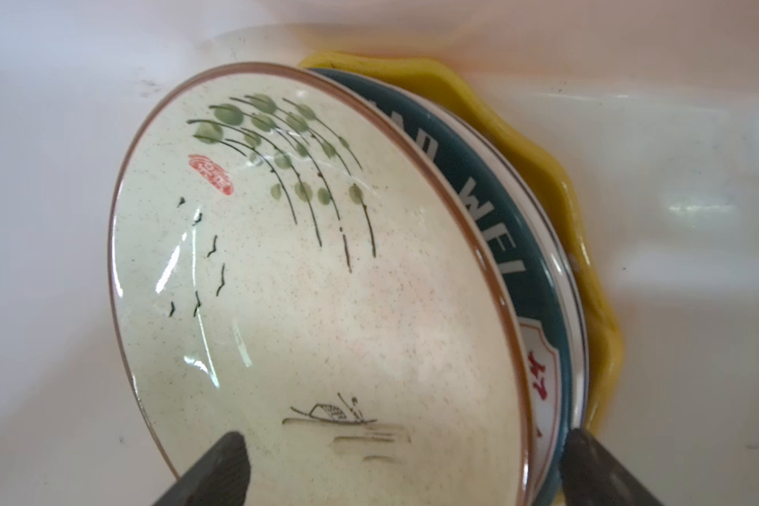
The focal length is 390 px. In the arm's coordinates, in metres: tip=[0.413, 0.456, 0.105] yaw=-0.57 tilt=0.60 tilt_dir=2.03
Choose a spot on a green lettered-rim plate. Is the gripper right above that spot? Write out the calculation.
Green lettered-rim plate: at (508, 235)
Spot straight below the gripper: (450, 383)
Offset right in the picture ≈ 0.017 m
Offset up in the picture ≈ 0.046 m
Picture right, in the arm's axes = (cos(yaw), sin(yaw)) = (cos(-0.57), sin(-0.57)) = (0.842, -0.540)
Picture up, in the arm's axes = (-sin(yaw), cos(yaw)) = (0.540, 0.842)
Move = offset right × picture right + offset up × picture up = 0.017 × (0.842, -0.540) + 0.046 × (0.540, 0.842) = (0.039, 0.030) m
Goal = tip + move = (0.413, 0.456) + (0.039, 0.030) = (0.452, 0.486) m
Length of the move = √(0.039² + 0.030²) = 0.049 m
Lined up (within 0.02 m)? 0.049 ≥ 0.02, so no
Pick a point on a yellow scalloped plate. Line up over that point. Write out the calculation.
Yellow scalloped plate: at (576, 236)
Spot straight below the gripper: (450, 383)
Offset right in the picture ≈ 0.031 m
Offset up in the picture ≈ 0.044 m
Picture right, in the arm's axes = (cos(yaw), sin(yaw)) = (cos(-0.57), sin(-0.57)) = (0.842, -0.540)
Picture up, in the arm's axes = (-sin(yaw), cos(yaw)) = (0.540, 0.842)
Move = offset right × picture right + offset up × picture up = 0.031 × (0.842, -0.540) + 0.044 × (0.540, 0.842) = (0.050, 0.020) m
Goal = tip + move = (0.413, 0.456) + (0.050, 0.020) = (0.463, 0.476) m
Length of the move = √(0.050² + 0.020²) = 0.054 m
Lined up to begin with (within 0.02 m)? 0.054 ≥ 0.02, so no
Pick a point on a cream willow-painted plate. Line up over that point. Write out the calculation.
Cream willow-painted plate: at (311, 290)
Spot straight below the gripper: (450, 383)
Offset right in the picture ≈ -0.057 m
Offset up in the picture ≈ 0.019 m
Picture right, in the arm's axes = (cos(yaw), sin(yaw)) = (cos(-0.57), sin(-0.57)) = (0.842, -0.540)
Picture up, in the arm's axes = (-sin(yaw), cos(yaw)) = (0.540, 0.842)
Move = offset right × picture right + offset up × picture up = -0.057 × (0.842, -0.540) + 0.019 × (0.540, 0.842) = (-0.038, 0.047) m
Goal = tip + move = (0.413, 0.456) + (-0.038, 0.047) = (0.375, 0.503) m
Length of the move = √((-0.038)² + 0.047²) = 0.060 m
Lined up to begin with (within 0.02 m)? 0.060 ≥ 0.02, so no
